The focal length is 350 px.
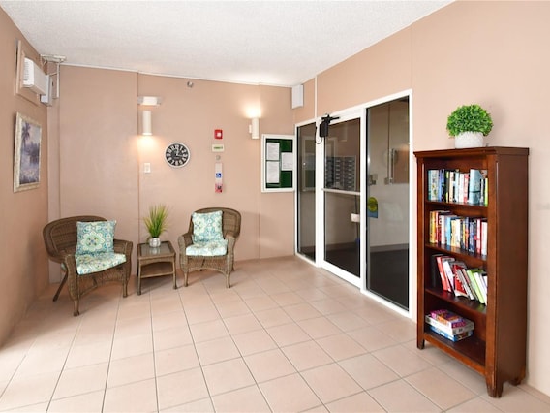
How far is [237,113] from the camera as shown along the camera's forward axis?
5414 millimetres

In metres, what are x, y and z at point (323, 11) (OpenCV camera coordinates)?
(0.43, -1.73, 3.09)

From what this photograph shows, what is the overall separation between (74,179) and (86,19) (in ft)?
6.95

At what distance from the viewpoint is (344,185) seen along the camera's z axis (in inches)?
182

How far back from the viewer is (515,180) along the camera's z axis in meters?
2.34

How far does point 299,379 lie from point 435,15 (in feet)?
10.6

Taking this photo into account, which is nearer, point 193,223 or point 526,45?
point 526,45

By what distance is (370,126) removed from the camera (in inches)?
159

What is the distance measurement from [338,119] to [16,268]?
403 centimetres

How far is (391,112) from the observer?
12.3 feet

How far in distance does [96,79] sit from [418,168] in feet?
13.7

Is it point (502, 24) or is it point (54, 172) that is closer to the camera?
point (502, 24)

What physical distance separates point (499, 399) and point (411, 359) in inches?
23.9

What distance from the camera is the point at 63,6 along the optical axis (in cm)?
292

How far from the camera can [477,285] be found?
256 centimetres

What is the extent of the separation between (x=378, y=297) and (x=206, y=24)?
341 cm

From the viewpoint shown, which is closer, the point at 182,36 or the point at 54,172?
the point at 182,36

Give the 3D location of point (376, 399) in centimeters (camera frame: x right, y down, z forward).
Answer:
(65, 125, 227)

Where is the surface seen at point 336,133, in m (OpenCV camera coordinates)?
(0.83, -0.99, 4.74)

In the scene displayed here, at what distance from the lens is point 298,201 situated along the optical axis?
5.88 metres

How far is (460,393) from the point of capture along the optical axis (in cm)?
236

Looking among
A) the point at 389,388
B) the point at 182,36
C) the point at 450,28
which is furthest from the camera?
the point at 182,36

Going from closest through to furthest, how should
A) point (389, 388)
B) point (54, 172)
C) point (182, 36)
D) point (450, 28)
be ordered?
point (389, 388)
point (450, 28)
point (182, 36)
point (54, 172)
